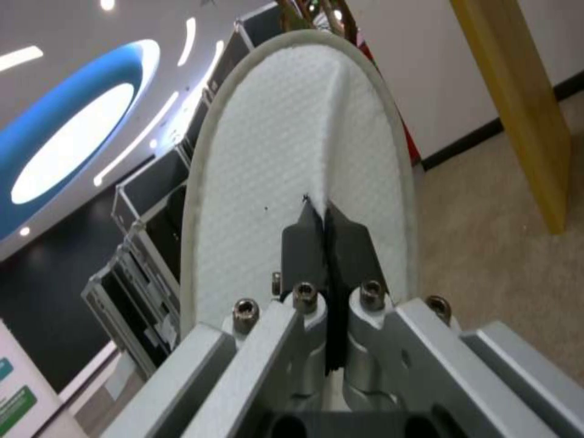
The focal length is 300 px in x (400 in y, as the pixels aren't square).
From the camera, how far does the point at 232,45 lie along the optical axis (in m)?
2.430

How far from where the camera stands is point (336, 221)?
12.6 centimetres

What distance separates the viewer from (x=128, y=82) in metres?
4.923

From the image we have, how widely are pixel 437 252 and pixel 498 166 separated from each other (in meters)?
0.381

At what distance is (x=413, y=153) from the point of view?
171.6 centimetres

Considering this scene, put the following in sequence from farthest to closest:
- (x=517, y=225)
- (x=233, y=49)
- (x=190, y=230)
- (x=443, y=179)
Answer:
(x=233, y=49) → (x=443, y=179) → (x=517, y=225) → (x=190, y=230)

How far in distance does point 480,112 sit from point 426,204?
1.293ft

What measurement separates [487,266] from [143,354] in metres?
1.869

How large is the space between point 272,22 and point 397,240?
2.759 m

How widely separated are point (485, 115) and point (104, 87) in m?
5.279

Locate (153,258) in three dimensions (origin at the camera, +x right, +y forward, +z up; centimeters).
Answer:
(-69.6, 145.8, -14.6)

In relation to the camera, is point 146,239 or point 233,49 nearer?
point 146,239

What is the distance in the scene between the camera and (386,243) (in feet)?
0.497

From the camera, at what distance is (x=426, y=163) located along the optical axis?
1556 mm

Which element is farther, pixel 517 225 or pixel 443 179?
pixel 443 179

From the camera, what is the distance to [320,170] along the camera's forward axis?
0.470 ft

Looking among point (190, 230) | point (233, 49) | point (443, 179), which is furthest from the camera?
point (233, 49)

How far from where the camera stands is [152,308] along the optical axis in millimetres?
1684

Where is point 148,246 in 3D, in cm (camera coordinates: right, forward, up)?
(-71.9, 145.4, -10.0)

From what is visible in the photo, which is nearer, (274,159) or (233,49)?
(274,159)

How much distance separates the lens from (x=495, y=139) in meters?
1.272

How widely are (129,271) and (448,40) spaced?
72.23 inches

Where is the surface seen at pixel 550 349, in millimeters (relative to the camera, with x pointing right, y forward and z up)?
(489, 559, -187)
